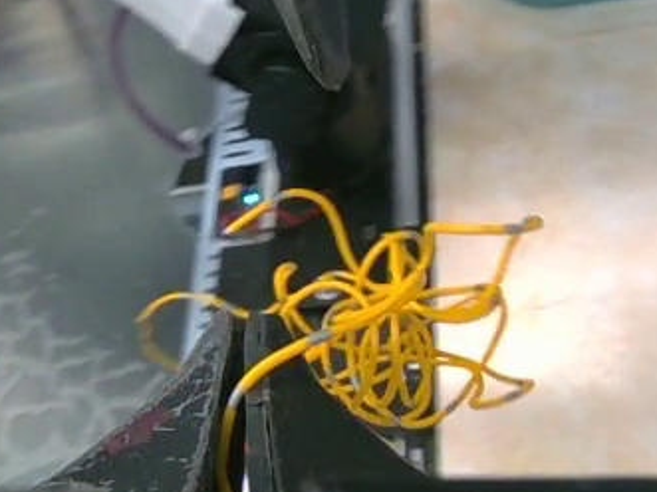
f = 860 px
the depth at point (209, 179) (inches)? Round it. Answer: Roughly 21 in
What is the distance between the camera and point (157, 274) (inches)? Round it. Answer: Roughly 20 in
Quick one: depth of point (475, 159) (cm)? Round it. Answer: Roughly 49 cm
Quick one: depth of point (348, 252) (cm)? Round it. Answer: Roughly 47 cm
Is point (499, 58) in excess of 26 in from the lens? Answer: No
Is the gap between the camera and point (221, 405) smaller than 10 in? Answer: Yes
